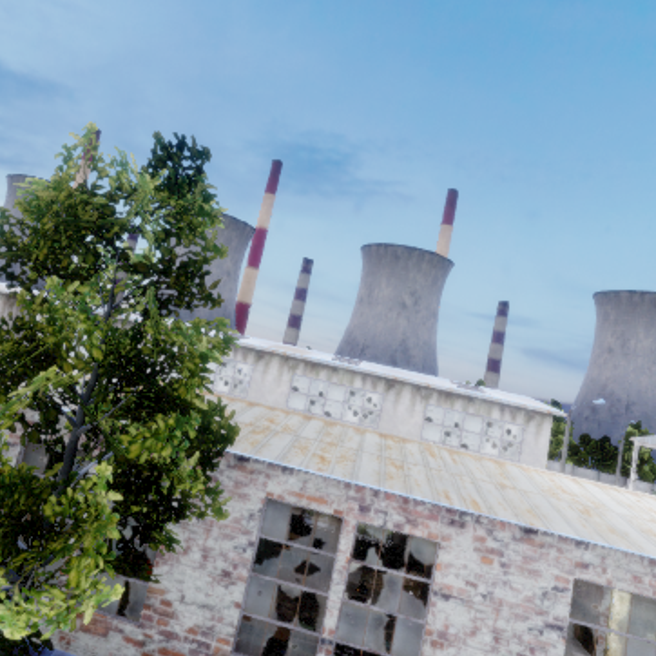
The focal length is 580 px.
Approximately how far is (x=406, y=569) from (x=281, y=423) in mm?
11033

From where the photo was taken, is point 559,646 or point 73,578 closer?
point 73,578

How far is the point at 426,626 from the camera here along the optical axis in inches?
480

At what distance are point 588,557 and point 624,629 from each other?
10.7 m

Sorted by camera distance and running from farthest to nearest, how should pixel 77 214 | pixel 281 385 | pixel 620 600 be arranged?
pixel 281 385, pixel 620 600, pixel 77 214

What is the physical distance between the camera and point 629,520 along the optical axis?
1427 cm

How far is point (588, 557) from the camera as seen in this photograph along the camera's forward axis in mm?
12110

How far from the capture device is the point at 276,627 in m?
14.8

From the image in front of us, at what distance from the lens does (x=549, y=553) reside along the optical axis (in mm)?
12160

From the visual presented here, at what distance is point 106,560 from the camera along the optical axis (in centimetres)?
839

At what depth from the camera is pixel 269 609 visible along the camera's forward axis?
17849 millimetres

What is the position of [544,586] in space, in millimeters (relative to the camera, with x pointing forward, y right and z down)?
(12108, 4196, 5003)

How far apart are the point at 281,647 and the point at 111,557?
7.71 metres

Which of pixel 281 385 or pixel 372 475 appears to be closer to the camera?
pixel 372 475

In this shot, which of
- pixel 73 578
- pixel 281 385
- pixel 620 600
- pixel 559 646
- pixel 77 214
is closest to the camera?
pixel 73 578

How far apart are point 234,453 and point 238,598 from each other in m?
2.91

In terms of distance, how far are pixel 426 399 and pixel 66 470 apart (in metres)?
27.9

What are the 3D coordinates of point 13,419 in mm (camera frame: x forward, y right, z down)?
(7636, -4180, 1197)

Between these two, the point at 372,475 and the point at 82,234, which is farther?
the point at 372,475

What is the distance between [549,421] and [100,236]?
101ft

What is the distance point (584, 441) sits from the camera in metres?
77.4

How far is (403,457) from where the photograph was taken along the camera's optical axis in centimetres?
1568

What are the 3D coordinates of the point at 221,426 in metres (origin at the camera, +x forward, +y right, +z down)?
(10.51, -1.93, 1.74)
